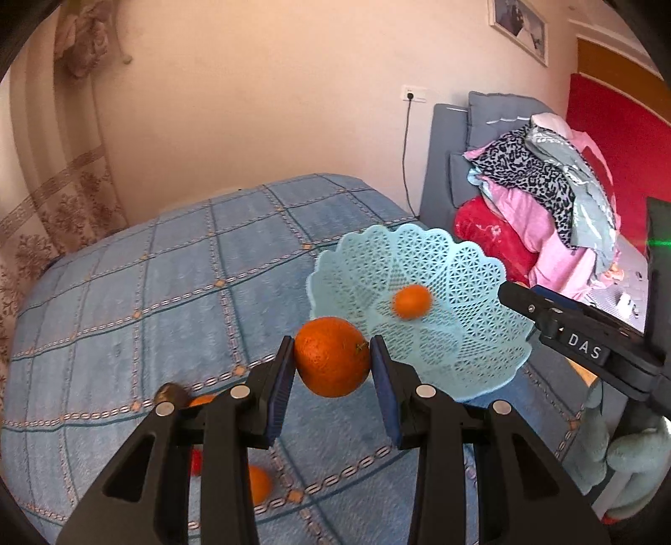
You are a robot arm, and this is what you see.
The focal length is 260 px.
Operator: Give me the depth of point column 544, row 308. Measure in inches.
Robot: About 4.7 in
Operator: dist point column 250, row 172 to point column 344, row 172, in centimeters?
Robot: About 48.2 cm
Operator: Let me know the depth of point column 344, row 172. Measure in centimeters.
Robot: About 125.8 cm
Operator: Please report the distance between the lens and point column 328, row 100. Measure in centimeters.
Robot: About 98.2 cm
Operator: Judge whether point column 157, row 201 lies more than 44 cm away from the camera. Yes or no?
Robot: Yes
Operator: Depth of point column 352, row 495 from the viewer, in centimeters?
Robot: About 14.2 cm
